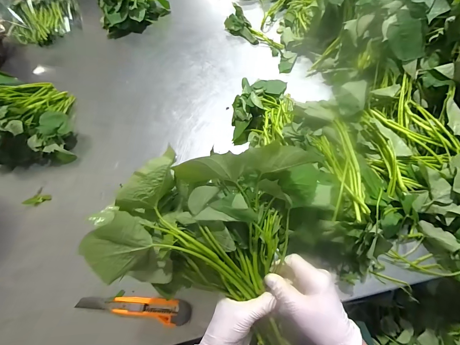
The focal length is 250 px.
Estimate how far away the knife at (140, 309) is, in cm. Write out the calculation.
Edges: (76, 304), (191, 313)
Actual size across the view ≈ 20.6 cm
Size in the image = sqrt((191 - 76)^2 + (313 - 304)^2) = 115 px
Depth = focal length * actual size / size in the image = 250 * 20.6 / 115 = 44.8 cm
